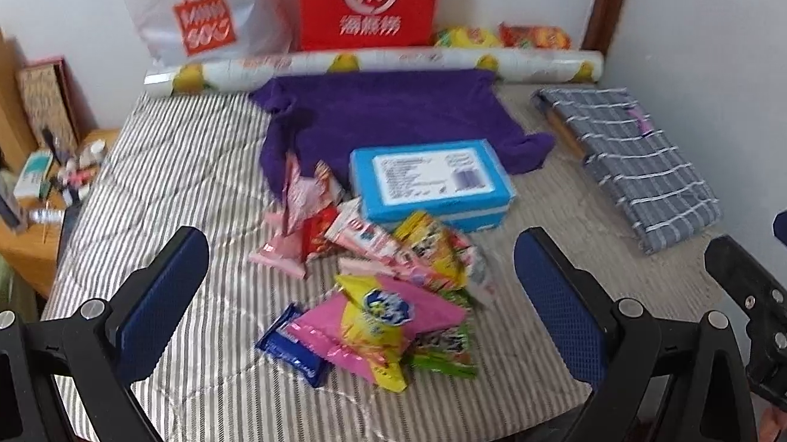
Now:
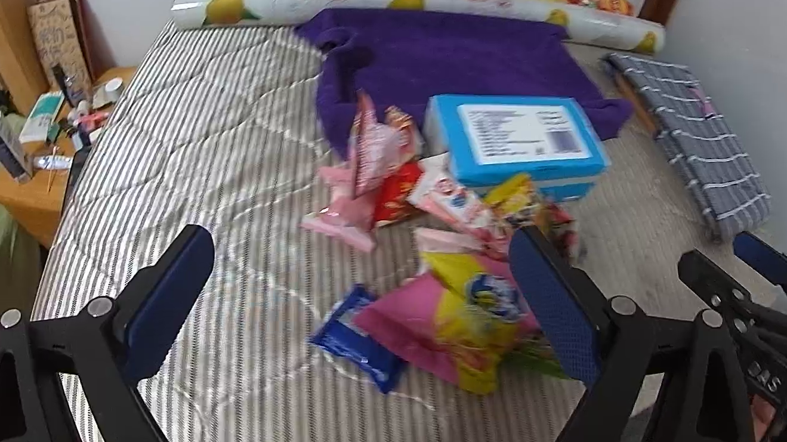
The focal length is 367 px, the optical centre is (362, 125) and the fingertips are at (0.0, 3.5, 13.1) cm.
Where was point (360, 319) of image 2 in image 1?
[292, 329]
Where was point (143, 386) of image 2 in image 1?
[134, 386]
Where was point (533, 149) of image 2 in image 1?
[436, 188]
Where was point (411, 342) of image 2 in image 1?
[333, 347]
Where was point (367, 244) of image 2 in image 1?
[300, 272]
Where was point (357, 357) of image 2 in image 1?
[291, 359]
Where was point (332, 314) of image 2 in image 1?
[271, 326]
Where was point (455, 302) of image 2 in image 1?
[354, 311]
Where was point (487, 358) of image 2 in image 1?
[389, 357]
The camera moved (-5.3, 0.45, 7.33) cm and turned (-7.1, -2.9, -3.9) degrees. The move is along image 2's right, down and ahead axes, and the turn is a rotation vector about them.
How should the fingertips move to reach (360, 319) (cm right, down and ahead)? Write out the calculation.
Same point in image 1: (292, 329)
Lens distortion: too large to triangulate
Estimated depth ≈ 21.4 cm
Right of the camera ≈ -0.1 cm
Down from the camera ≈ 12.6 cm
From the fingertips = (right, down, depth) − fingertips = (-0.1, 12.6, 21.4) − (0.0, 3.5, 13.1) = (-0.1, 9.1, 8.3) cm
Between the fingers? no
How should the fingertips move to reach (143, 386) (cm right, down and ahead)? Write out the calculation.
Same point in image 1: (134, 386)
Lens distortion: too large to triangulate
Estimated depth ≈ 17.0 cm
Right of the camera ≈ -15.1 cm
Down from the camera ≈ 18.0 cm
From the fingertips = (right, down, depth) − fingertips = (-15.1, 18.0, 17.0) − (0.0, 3.5, 13.1) = (-15.1, 14.5, 3.9) cm
Between the fingers? no
